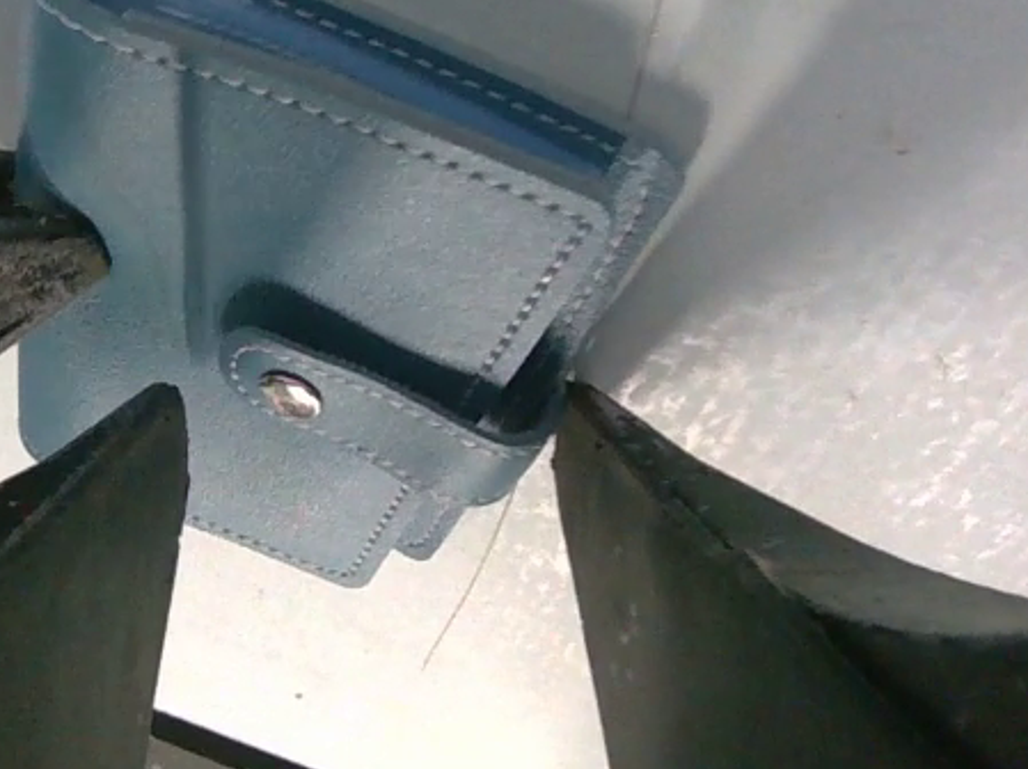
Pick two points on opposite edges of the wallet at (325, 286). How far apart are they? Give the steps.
True size ~ 7.8 cm
Endpoints: (20, 151), (561, 391)
Apparent size = sqrt((561 - 20)**2 + (391 - 151)**2) = 592 px
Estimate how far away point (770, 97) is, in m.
0.106
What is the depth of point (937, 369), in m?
0.124
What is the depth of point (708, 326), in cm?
13.1
